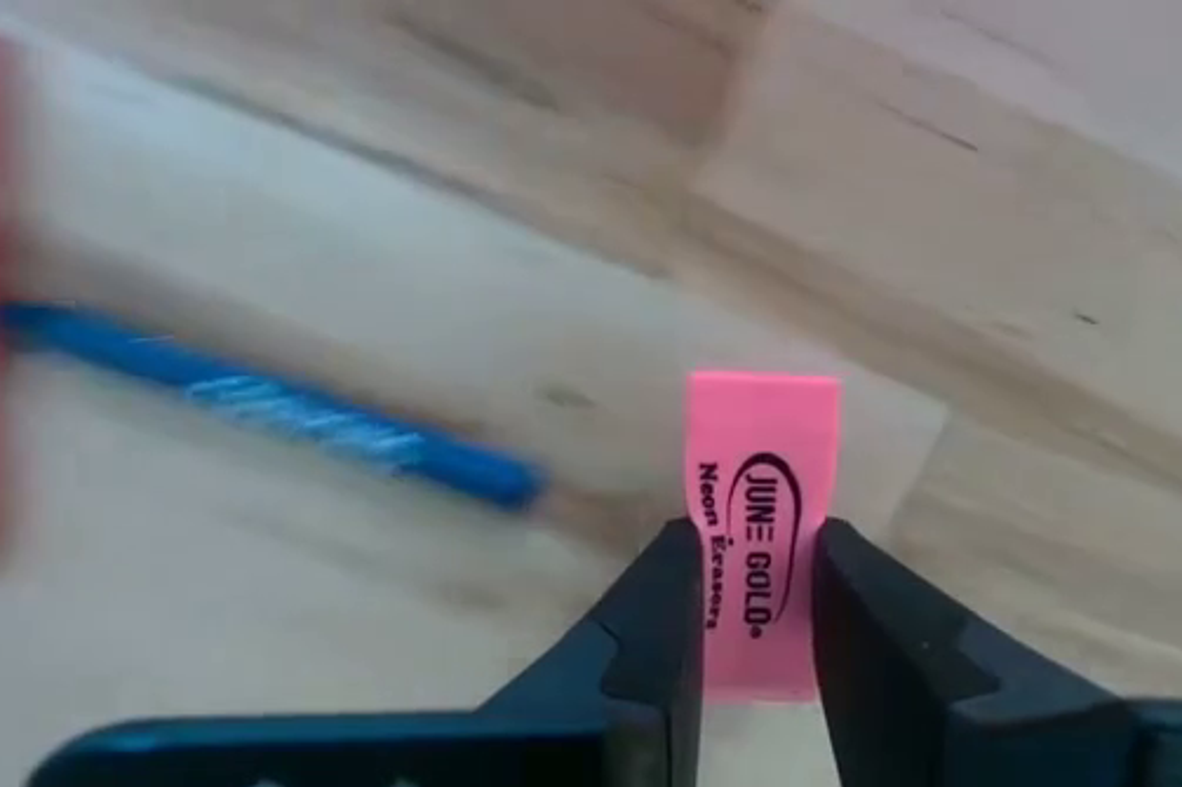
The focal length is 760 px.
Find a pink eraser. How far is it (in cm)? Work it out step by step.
Pixel: (762, 414)
Opposite edges: (749, 698), (765, 374)
Size in the image = √((765 − 749)² + (698 − 374)²) = 324 px
True size ≈ 4.3 cm
Depth = focal length × true size / size in the image = 760 × 4.3 / 324 = 10.1 cm
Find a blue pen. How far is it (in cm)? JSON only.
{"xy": [278, 407], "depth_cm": 11.8}
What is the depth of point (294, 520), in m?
0.13
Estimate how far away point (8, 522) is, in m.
0.13
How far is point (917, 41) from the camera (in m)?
0.11
